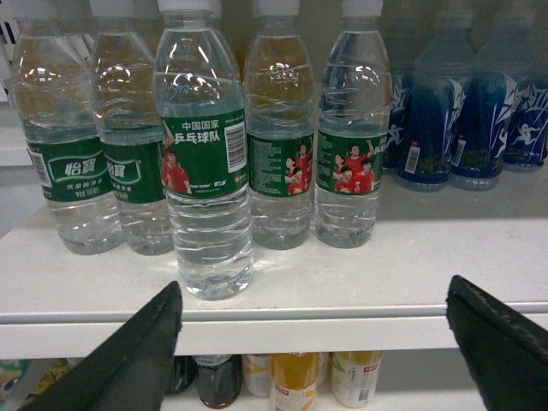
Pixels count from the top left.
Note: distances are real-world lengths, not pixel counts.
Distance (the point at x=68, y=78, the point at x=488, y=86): 45 cm
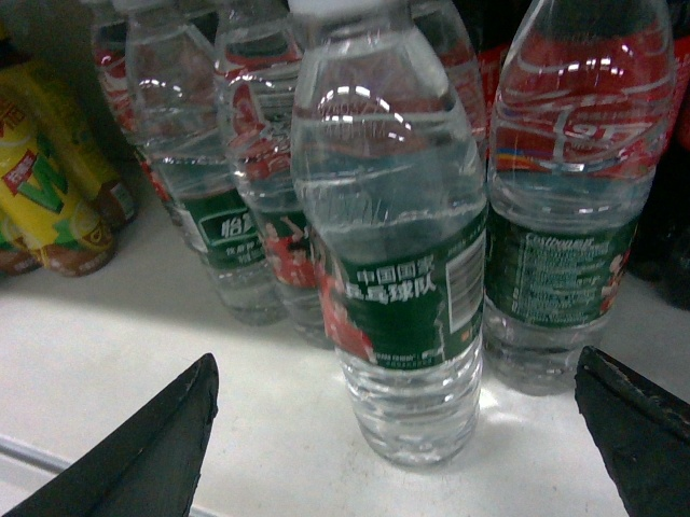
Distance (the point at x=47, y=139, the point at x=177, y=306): 18 cm
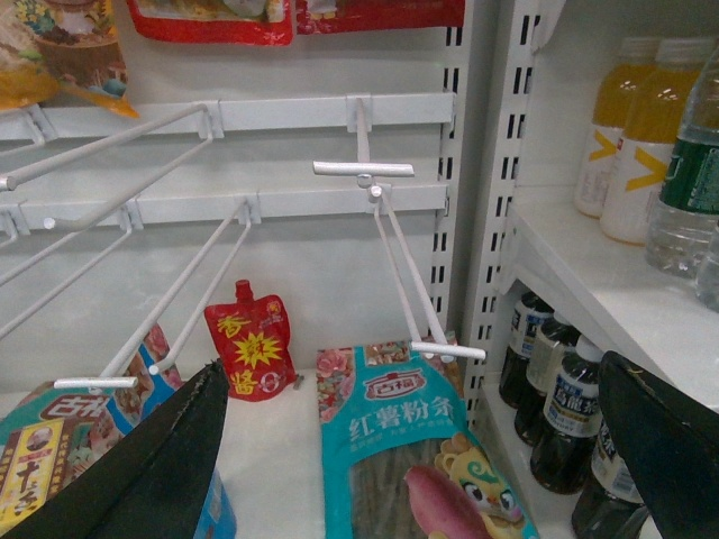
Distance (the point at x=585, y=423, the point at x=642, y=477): 45 cm
